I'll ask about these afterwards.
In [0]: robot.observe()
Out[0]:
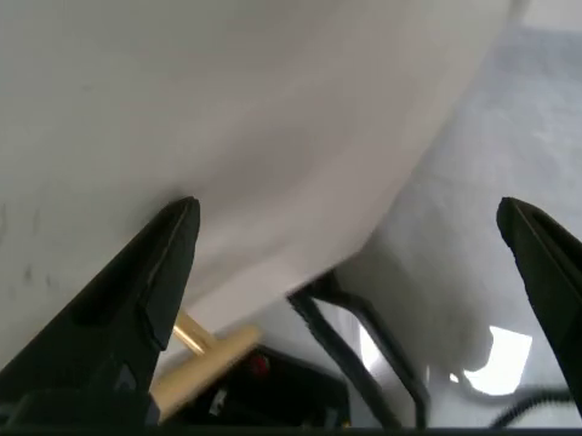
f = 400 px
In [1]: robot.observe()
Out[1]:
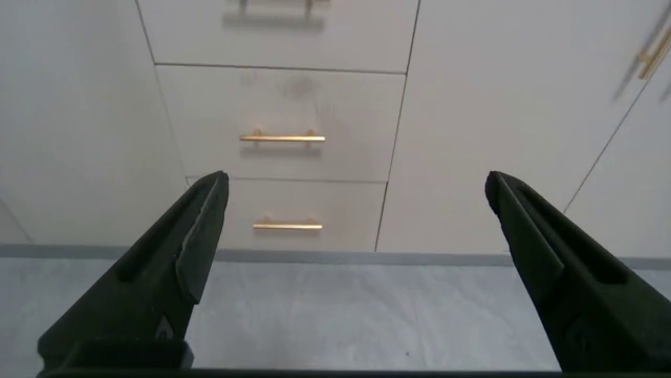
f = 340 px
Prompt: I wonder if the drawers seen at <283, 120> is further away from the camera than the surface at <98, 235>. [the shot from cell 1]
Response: Nope.

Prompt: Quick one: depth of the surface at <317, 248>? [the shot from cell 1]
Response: 84.9 cm.

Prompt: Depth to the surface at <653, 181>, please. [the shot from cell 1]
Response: 72.7 cm.

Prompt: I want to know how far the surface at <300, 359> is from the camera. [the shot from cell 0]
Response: 55.6 cm.

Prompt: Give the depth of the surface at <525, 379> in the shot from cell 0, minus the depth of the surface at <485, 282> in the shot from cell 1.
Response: -22.6 cm.

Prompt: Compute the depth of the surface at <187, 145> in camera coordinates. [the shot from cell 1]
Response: 63.7 cm.

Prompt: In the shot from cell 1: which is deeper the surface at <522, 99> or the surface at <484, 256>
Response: The surface at <484, 256>.

